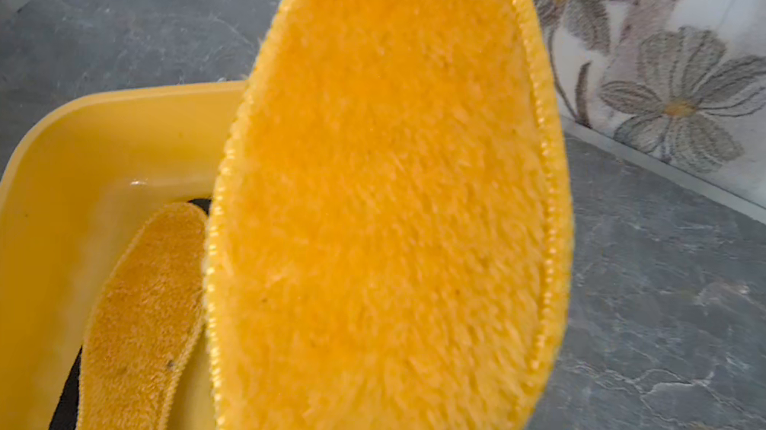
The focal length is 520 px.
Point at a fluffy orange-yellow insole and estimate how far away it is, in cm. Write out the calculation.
Position in the image: (394, 224)
Edge pixels: (208, 319), (564, 319)
Apparent span = 564 − 208 = 356 px
Actual span ≈ 6.9 cm
Distance = focal length × actual span / apparent span = 520 × 6.9 / 356 = 10.1 cm
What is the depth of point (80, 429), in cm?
29.0
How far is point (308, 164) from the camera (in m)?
0.106
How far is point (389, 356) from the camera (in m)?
0.090
